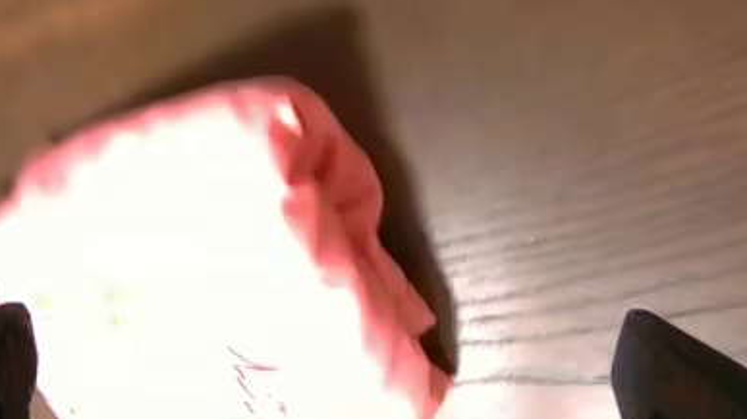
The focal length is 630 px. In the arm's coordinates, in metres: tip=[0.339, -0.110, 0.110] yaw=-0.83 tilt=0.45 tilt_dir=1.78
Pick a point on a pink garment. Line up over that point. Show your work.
Pink garment: at (234, 315)
Where the gripper would land: (468, 170)
Error right in the picture ≈ -0.060 m
Error up in the picture ≈ -0.042 m
Picture right, in the arm's axes = (cos(yaw), sin(yaw)) = (cos(-0.83), sin(-0.83)) = (0.675, -0.738)
Picture up, in the arm's axes = (-sin(yaw), cos(yaw)) = (0.738, 0.675)
Move = error right * picture right + error up * picture up = -0.060 * (0.675, -0.738) + (-0.042) * (0.738, 0.675) = (-0.071, 0.016) m
New position = tip + move = (0.339, -0.110) + (-0.071, 0.016) = (0.268, -0.094) m
Distance to move = sqrt((-0.071)^2 + 0.016^2) = 0.073 m
Lined up already (within 0.02 m)? 0.073 >= 0.02, so no
